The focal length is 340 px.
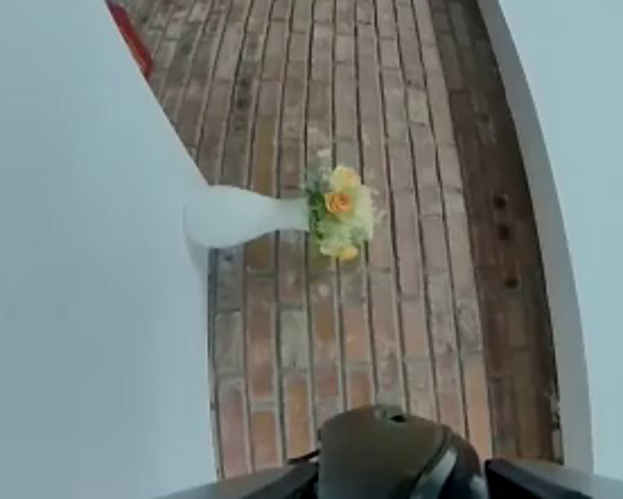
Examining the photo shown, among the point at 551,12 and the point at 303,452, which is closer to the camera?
the point at 303,452

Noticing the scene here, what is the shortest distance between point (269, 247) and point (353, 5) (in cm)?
77.5

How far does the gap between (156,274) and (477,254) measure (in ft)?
1.93

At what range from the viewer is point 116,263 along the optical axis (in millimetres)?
364

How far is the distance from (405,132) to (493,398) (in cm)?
62.2

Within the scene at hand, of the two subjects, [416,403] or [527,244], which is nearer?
[416,403]

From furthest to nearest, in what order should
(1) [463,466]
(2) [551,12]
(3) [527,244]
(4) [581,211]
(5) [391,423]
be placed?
(2) [551,12] > (3) [527,244] > (4) [581,211] > (5) [391,423] > (1) [463,466]

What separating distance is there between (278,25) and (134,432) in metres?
0.97

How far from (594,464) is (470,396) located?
26.9 cm

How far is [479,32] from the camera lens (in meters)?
0.89

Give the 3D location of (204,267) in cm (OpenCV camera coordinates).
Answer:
(-19.8, 3.1, 64.2)

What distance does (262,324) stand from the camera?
63.0 cm

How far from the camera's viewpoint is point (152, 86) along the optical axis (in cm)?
82.5

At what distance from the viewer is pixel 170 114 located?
793 millimetres

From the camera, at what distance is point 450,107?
0.79m

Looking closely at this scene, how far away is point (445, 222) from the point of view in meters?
0.69

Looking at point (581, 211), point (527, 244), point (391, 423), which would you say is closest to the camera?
point (391, 423)

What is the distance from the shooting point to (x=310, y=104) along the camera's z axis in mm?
789

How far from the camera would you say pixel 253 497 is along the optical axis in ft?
0.25

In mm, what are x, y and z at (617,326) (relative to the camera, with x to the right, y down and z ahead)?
(559, 130, 456)

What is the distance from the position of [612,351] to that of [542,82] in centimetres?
61.9

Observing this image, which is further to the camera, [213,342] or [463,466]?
[213,342]

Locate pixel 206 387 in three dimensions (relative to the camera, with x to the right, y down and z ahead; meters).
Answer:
(-0.194, 0.238, 0.584)
